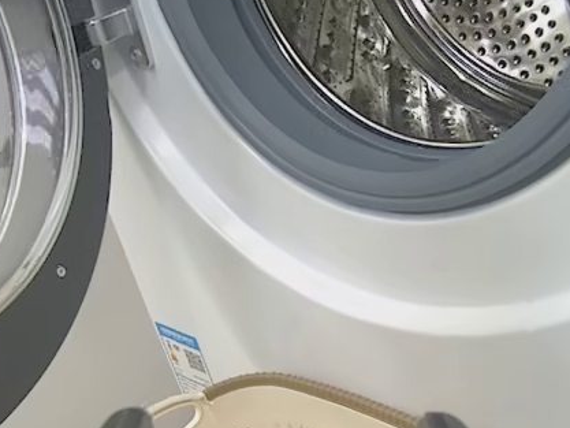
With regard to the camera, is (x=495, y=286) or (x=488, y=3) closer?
(x=495, y=286)

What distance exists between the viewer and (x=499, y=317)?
39.8 centimetres

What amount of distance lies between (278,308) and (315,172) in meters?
0.120

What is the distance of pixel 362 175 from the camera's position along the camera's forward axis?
17.21 inches

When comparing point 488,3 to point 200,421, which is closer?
point 200,421

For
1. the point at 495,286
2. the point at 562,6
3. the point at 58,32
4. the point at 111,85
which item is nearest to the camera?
the point at 495,286

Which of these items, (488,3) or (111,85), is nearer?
(111,85)

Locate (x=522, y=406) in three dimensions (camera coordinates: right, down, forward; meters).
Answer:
(0.147, 0.119, 0.409)

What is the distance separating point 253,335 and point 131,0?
10.76 inches

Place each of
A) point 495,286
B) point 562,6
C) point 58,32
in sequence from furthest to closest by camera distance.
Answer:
1. point 562,6
2. point 58,32
3. point 495,286

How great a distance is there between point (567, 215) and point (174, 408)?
0.334 metres

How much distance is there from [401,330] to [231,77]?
206 mm

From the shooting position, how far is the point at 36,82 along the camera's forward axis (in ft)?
1.502

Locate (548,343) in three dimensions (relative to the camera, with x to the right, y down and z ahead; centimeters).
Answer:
(14.7, 7.3, 37.5)

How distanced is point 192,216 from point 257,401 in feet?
0.541

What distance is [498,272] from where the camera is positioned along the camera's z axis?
0.397 meters

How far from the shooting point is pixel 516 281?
390mm

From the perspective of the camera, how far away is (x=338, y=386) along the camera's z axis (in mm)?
526

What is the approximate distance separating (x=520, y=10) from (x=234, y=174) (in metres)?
0.318

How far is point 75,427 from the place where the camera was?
2.408ft

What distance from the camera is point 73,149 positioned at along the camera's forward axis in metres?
0.469

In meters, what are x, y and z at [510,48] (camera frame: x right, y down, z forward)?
(0.207, -0.150, 0.660)

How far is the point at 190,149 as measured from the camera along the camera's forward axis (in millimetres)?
526
